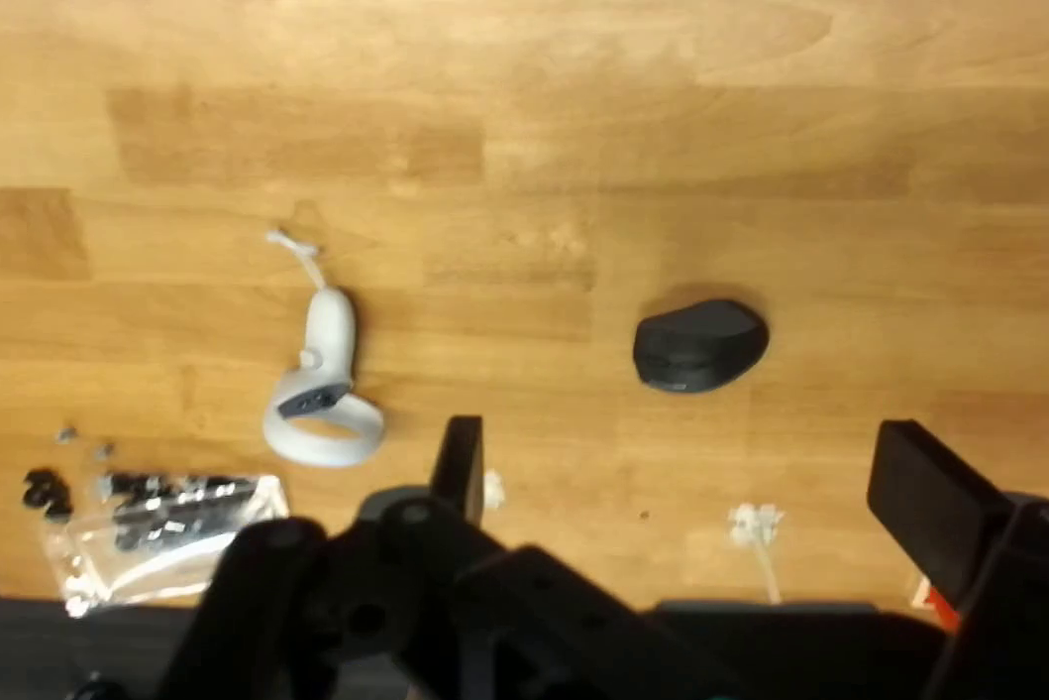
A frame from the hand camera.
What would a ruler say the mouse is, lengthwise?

Looks like 106 millimeters.

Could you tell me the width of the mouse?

Looks like 67 millimeters.

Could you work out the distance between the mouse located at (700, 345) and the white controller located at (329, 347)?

About 291 millimeters.

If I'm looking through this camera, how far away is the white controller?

580 millimeters.

